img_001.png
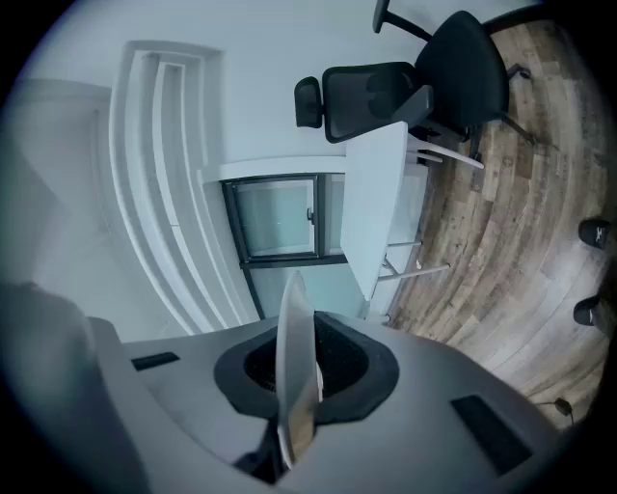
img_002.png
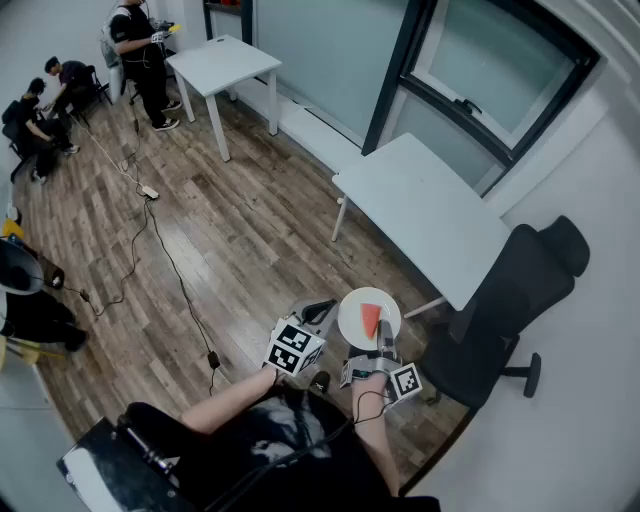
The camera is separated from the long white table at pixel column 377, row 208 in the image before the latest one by 561 millimetres.
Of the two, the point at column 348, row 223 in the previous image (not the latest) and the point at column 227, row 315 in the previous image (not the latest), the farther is the point at column 227, row 315 in the previous image (not the latest).
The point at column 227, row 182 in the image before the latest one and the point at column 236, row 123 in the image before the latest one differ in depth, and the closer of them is the point at column 236, row 123 in the image before the latest one.
